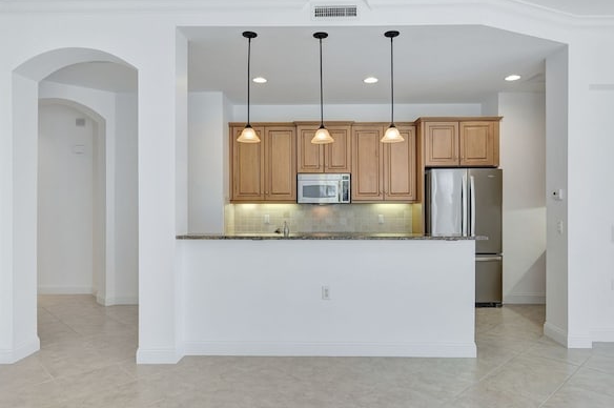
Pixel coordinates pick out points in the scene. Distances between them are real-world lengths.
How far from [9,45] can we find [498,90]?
5.48 m

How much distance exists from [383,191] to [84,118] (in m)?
4.61

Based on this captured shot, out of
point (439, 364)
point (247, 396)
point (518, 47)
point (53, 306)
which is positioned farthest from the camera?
point (53, 306)

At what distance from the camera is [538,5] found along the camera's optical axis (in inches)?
141

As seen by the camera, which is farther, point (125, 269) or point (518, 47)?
point (125, 269)

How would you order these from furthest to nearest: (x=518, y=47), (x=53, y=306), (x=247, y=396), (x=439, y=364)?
(x=53, y=306) > (x=518, y=47) > (x=439, y=364) > (x=247, y=396)

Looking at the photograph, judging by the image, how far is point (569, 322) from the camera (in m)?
3.81

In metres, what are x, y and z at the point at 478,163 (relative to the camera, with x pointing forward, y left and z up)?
(5.62, -2.35, 0.55)

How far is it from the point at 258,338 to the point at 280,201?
2.71 meters

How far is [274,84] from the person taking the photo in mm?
5230

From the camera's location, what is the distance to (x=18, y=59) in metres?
3.48

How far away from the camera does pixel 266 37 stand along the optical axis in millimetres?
3715

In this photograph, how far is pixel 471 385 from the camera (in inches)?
115

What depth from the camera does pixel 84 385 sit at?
2.97 m

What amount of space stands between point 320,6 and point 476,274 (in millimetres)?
3941

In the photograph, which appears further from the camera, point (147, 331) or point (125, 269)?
point (125, 269)

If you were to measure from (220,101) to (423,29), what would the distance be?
3.05m

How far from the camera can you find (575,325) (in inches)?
150

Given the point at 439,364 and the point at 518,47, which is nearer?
the point at 439,364

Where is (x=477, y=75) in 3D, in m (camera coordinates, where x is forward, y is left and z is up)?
(4.85, -2.01, 1.52)

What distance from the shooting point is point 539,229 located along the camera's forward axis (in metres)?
5.66

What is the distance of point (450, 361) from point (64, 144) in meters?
6.09

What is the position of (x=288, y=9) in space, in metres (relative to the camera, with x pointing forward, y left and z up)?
(3.47, 0.15, 1.62)
